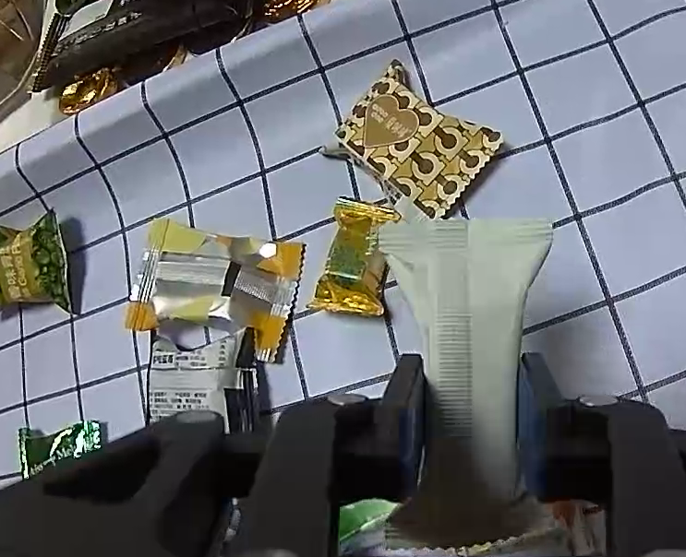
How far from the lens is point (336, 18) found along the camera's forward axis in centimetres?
28.7

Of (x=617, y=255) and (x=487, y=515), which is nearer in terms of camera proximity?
(x=487, y=515)

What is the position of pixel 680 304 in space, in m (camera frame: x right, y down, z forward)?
(0.120, 0.011, 0.226)

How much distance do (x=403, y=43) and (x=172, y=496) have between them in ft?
0.84

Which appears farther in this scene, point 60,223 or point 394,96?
point 60,223

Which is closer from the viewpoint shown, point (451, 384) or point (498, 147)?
point (451, 384)

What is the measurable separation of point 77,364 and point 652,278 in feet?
0.88

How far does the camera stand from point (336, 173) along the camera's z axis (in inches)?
11.71

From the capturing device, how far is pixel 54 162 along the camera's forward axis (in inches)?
12.79

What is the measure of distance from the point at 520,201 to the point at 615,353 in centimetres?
7.1

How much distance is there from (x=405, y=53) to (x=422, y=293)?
0.19 meters

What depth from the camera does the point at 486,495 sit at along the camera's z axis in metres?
0.12

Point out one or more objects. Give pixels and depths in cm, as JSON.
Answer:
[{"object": "pale green-white stick packet", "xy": [470, 299], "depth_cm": 12.9}]

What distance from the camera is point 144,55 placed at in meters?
0.35

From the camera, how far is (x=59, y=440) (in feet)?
1.00

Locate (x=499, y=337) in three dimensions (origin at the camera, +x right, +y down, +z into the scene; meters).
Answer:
(0.029, 0.011, 0.127)

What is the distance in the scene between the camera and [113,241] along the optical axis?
1.109ft

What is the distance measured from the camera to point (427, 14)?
0.28 meters
